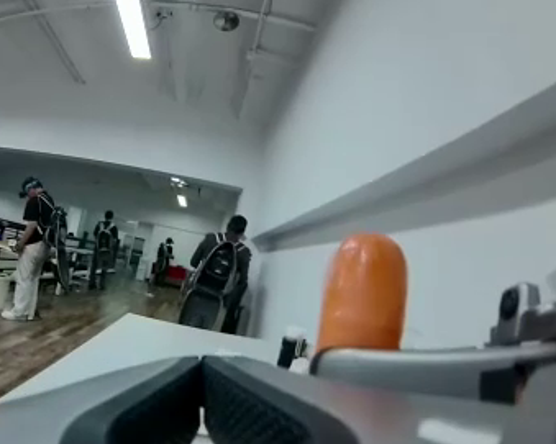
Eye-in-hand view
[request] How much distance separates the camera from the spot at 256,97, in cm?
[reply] 280.3 centimeters
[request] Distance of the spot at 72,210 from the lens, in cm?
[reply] 369.5 centimeters
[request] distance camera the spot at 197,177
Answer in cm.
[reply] 285.2 centimeters
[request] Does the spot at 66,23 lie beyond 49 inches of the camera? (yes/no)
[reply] yes
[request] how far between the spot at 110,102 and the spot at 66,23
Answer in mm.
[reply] 1185 millimeters
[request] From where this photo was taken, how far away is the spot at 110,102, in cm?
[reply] 262.7 centimeters
